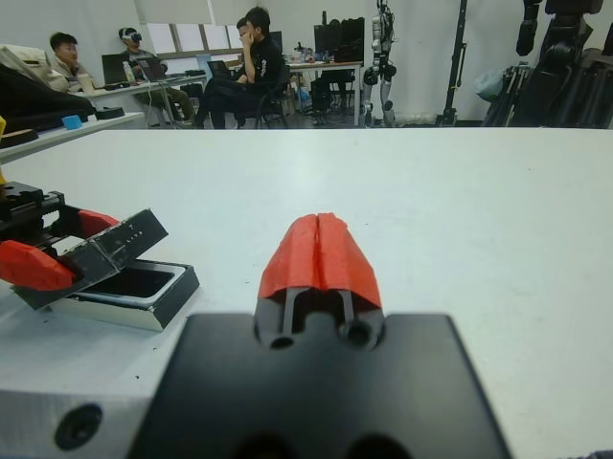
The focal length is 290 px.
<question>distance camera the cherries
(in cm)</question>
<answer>I'd need a view that shows the cherries, and this one doesn't.</answer>
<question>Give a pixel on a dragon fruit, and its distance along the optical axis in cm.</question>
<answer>I can't find the dragon fruit in this picture.</answer>
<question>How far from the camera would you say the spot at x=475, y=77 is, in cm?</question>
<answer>roughly 258.8 centimetres</answer>
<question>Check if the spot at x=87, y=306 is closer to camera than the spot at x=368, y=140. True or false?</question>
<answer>true</answer>
